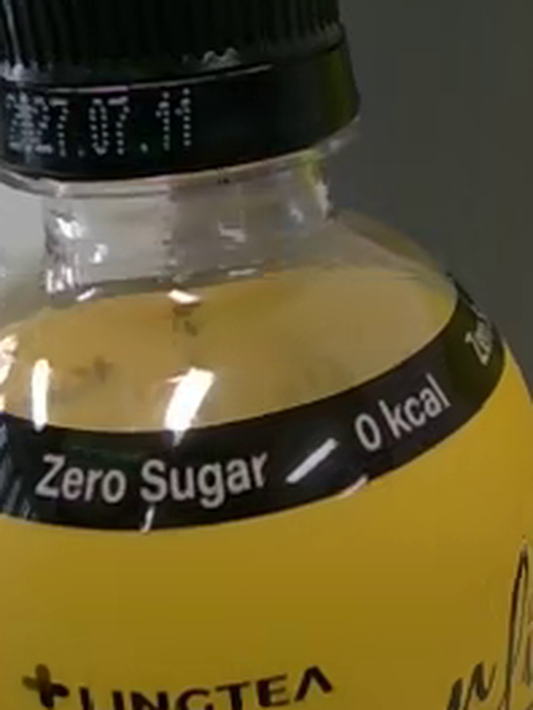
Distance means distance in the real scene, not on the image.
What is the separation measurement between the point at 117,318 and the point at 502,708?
0.05 m

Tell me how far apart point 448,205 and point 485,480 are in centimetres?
19.9

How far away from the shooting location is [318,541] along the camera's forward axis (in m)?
0.08

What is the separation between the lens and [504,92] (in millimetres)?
262

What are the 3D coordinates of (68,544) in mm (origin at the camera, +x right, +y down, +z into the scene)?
(-14, 14, 81)

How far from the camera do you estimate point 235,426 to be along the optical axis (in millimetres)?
81

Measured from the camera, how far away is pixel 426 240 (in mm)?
282

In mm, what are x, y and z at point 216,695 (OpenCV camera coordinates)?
(-3, 25, 80)

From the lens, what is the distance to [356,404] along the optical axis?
0.08 metres

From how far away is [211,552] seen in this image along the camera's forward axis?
79 millimetres

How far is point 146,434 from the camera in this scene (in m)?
0.08

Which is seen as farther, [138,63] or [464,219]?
[464,219]

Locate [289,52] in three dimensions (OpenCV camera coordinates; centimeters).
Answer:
(0.2, -2.4, 8.2)

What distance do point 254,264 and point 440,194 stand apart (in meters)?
0.20

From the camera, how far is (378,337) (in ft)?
0.28

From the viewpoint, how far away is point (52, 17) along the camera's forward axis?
0.08 meters

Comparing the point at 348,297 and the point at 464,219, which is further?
the point at 464,219
